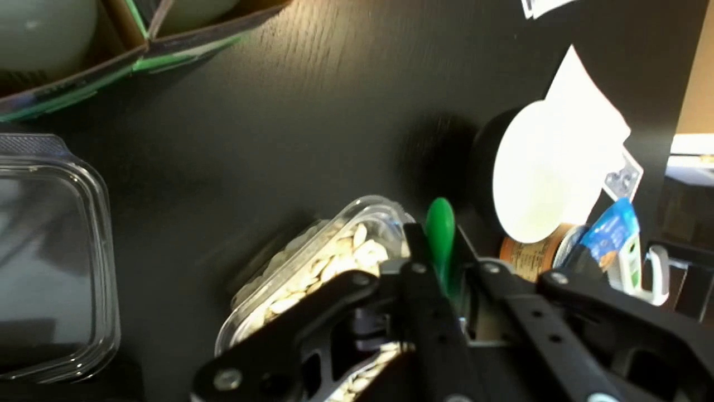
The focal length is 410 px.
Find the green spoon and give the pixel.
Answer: <440, 228>
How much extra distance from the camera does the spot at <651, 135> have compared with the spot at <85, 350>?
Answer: About 34.6 centimetres.
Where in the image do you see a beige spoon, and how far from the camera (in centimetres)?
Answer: No beige spoon in view, so I can't say.
